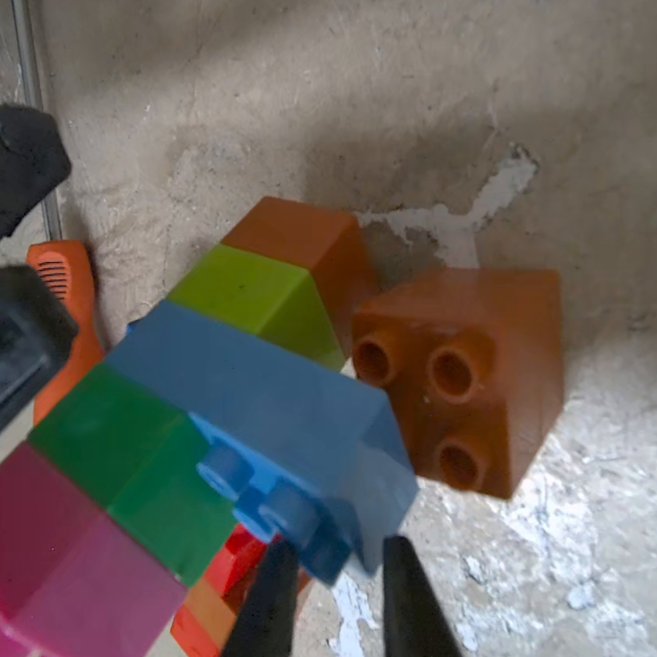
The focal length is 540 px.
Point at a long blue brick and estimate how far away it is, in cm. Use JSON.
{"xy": [308, 455], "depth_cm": 8.8}
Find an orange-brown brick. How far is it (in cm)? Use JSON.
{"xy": [458, 338], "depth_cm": 9.2}
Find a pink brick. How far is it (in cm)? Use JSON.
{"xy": [78, 592], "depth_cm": 8.6}
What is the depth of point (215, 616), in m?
0.173
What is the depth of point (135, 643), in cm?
9.4
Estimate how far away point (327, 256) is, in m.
0.124
